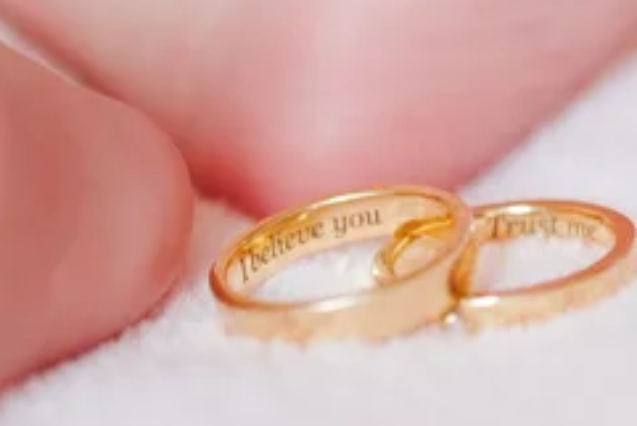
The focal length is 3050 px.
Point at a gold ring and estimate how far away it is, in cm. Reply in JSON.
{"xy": [331, 234], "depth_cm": 26.0}
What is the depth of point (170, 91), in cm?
27.4
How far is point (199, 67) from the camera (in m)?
0.272
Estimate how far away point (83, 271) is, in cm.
24.1
